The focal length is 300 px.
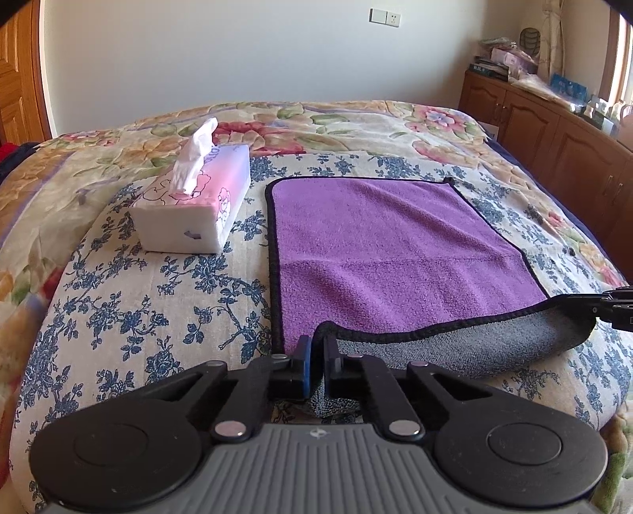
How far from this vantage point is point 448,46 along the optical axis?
1193 mm

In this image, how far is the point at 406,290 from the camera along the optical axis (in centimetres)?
23.9

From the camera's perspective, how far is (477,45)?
1.175 metres

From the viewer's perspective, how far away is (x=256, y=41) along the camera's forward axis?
1.079 meters

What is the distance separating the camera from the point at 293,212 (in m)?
0.315

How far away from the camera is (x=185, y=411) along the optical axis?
0.208ft

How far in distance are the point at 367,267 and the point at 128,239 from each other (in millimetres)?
253

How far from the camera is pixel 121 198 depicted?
337 millimetres

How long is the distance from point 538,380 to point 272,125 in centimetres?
68.2

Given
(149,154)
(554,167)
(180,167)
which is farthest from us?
(554,167)

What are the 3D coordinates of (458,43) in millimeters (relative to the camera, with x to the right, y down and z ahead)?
(814, -1347, 1178)

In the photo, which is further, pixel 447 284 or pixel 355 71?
pixel 355 71

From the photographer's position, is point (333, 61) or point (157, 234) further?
point (333, 61)

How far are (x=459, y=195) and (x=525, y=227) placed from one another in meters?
0.116

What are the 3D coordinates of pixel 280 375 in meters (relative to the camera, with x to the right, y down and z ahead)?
(-0.013, 0.034, 0.094)

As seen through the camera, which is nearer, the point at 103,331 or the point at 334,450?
the point at 334,450

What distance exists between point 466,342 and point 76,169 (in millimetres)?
714

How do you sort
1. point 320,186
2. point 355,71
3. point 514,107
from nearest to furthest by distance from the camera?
point 320,186 < point 514,107 < point 355,71

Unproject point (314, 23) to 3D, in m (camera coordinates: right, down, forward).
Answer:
(-0.024, -1.235, 1.060)

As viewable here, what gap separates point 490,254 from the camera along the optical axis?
0.903 ft

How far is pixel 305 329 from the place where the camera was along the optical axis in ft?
0.673

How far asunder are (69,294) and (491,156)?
0.876 m

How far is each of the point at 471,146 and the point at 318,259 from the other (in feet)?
2.221
